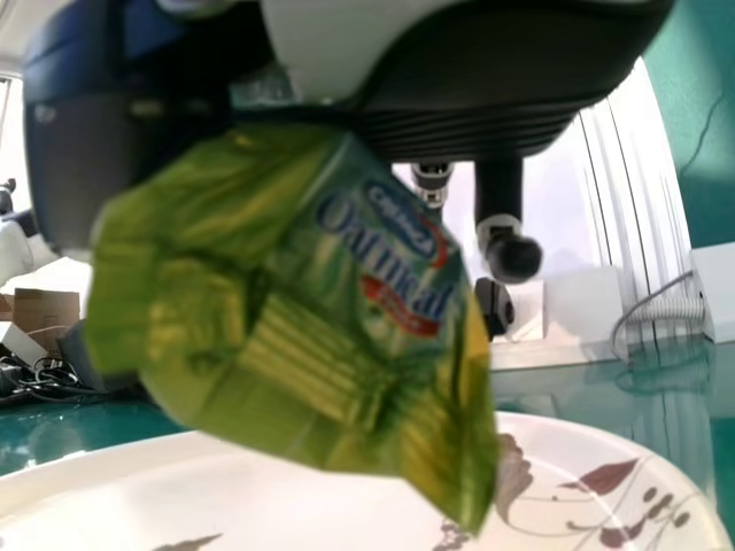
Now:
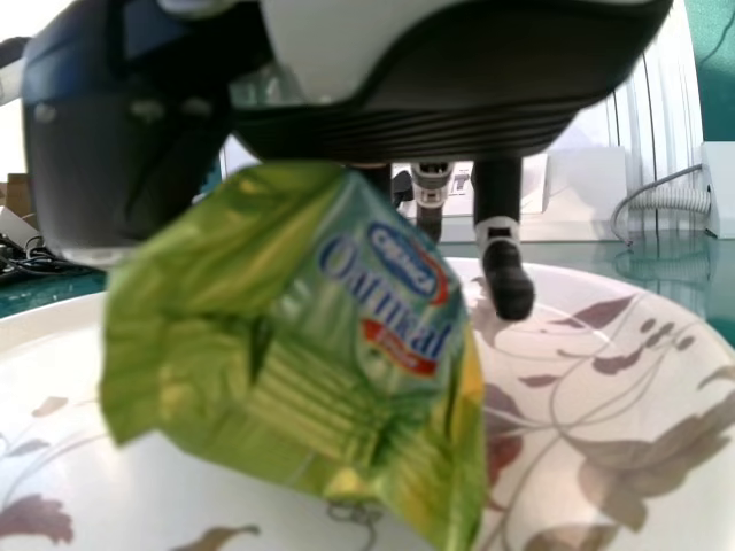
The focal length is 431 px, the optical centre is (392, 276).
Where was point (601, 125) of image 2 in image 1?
[592, 246]
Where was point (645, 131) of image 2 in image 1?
[635, 247]
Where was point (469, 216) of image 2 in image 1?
hidden
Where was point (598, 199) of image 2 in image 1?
[596, 320]
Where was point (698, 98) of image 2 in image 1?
[682, 207]
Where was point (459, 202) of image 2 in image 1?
hidden
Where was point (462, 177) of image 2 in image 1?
hidden
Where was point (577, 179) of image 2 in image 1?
[574, 303]
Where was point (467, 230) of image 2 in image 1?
hidden
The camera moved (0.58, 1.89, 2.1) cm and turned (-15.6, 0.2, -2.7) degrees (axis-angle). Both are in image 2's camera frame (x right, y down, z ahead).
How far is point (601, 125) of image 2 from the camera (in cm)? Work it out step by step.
Match in image 1: (592, 246)
Lens distortion: too large to triangulate
Estimated depth ≈ 48.5 cm
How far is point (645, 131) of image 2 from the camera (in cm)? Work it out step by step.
Match in image 1: (635, 247)
Lens distortion: too large to triangulate
Estimated depth ≈ 45.7 cm
